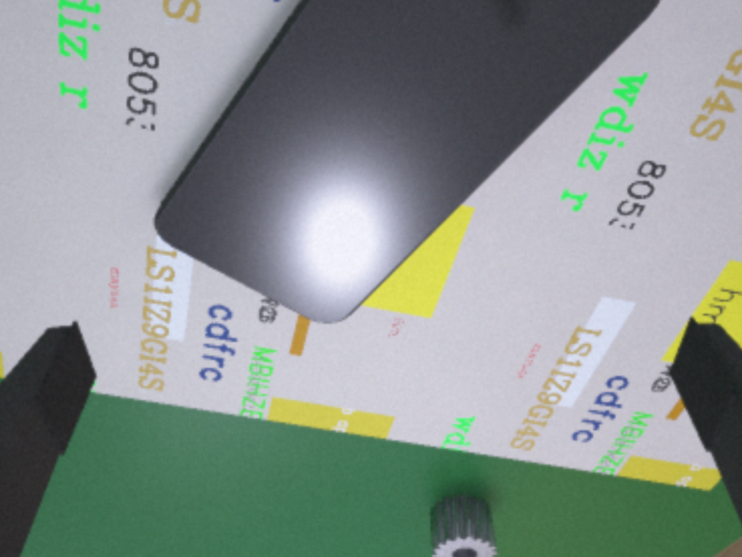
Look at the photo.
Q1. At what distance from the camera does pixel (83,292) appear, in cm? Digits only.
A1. 24.1

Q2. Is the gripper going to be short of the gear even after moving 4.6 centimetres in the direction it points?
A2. yes

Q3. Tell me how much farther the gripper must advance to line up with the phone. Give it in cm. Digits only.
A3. 9.0

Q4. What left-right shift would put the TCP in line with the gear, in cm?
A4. right by 4.0

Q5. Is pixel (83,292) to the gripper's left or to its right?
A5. left

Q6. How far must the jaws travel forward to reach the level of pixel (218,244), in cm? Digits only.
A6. 8.9

